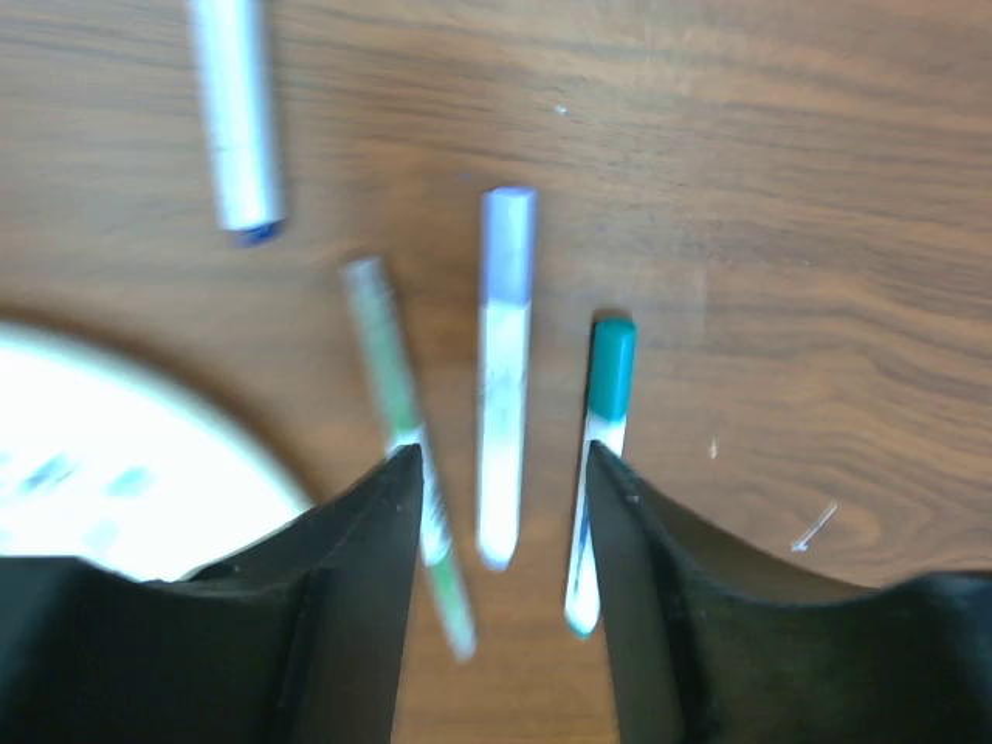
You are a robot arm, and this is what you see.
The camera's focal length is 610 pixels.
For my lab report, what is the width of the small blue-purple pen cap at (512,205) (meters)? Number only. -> 0.013
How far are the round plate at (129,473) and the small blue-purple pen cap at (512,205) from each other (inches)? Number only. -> 5.4
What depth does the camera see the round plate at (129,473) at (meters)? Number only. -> 0.180
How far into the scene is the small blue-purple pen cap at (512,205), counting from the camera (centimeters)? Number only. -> 15.8
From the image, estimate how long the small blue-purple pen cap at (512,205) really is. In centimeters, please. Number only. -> 3.0
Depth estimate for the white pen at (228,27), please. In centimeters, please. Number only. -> 13.7
